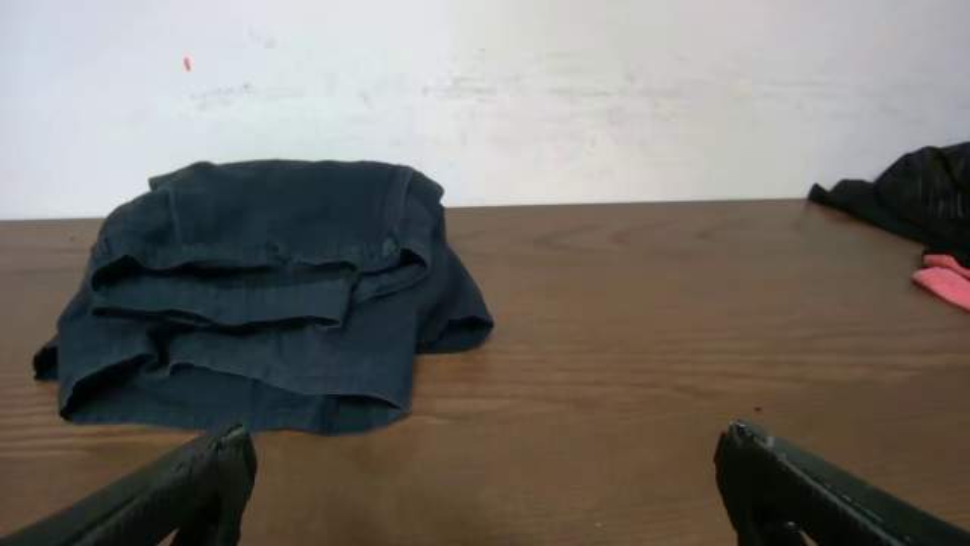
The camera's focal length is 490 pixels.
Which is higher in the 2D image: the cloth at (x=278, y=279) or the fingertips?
The cloth at (x=278, y=279).

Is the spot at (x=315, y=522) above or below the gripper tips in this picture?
Below.

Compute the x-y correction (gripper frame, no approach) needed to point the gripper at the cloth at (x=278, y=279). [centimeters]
15.7 centimeters left, 9.2 centimeters down.

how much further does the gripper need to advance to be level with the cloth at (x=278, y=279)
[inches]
About 10.1 inches.

